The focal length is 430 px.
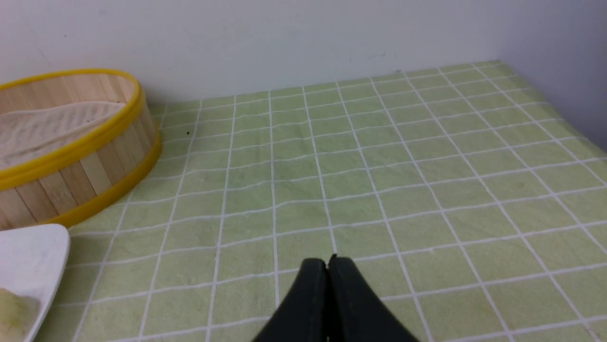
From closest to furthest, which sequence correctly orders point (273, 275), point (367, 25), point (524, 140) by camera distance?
point (273, 275) → point (524, 140) → point (367, 25)

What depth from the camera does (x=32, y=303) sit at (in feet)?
1.030

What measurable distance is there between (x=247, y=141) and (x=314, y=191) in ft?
0.430

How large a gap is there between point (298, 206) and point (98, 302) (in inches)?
6.89

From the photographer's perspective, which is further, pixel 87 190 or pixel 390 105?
pixel 390 105

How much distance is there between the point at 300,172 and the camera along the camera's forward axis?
0.432 meters

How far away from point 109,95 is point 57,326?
1.100 ft

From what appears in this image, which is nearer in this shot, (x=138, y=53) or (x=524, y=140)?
(x=524, y=140)

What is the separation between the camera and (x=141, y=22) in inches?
21.30

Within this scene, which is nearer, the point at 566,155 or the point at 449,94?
the point at 566,155

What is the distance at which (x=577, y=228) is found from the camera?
32.9cm

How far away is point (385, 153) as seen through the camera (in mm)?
443

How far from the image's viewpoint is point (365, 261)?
32.6 cm

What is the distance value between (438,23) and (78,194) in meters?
0.472

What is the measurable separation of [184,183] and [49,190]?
118 millimetres

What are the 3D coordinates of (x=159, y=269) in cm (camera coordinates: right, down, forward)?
(-12.2, 7.2, 34.3)

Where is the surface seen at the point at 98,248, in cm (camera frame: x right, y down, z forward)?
(-18.4, 6.0, 37.2)

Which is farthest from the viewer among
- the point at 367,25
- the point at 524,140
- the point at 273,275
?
the point at 367,25

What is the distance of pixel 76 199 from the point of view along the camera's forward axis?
15.72 inches

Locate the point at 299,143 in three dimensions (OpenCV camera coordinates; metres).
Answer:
(-0.014, -0.040, 0.480)

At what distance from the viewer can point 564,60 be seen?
0.608m

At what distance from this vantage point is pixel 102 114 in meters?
0.530

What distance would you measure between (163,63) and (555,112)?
480 mm
